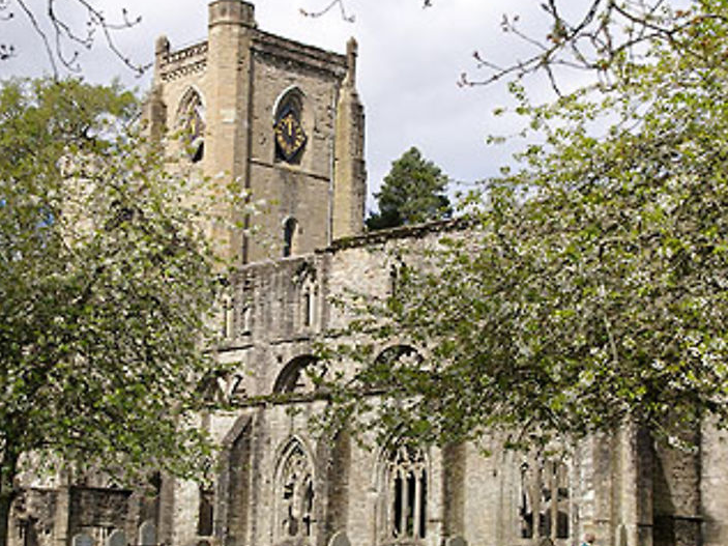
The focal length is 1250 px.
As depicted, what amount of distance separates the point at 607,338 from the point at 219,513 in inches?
1080

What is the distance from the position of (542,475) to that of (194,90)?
41834 millimetres

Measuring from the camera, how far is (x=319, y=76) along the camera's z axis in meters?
71.0

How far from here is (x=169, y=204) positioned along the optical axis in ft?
79.1

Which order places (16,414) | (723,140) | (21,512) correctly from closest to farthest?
(723,140) → (16,414) → (21,512)

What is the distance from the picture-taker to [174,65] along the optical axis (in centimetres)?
7111

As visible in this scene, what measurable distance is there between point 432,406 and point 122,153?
28.7ft

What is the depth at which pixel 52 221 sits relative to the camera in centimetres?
2636

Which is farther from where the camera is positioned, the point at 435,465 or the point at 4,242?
the point at 435,465

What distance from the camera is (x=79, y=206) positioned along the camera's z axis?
24.1m

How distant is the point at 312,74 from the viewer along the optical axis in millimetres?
70687

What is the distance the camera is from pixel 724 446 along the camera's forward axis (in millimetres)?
32599

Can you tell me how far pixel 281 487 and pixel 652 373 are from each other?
27.7m

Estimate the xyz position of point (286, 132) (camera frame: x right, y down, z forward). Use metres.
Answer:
(-4.27, -7.74, 68.74)

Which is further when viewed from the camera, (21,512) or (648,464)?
(21,512)

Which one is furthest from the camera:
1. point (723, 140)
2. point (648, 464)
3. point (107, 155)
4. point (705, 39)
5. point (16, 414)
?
point (648, 464)

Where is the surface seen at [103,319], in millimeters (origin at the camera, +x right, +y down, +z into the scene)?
(-4386, 782, 20848)

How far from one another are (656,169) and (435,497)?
65.2 feet

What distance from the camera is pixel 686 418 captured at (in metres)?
16.5

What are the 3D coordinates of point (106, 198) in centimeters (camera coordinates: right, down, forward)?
(-493, -143, 2376)

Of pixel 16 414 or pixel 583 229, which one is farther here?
pixel 16 414

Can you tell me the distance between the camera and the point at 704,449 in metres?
33.2

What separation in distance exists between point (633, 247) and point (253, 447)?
92.5 feet
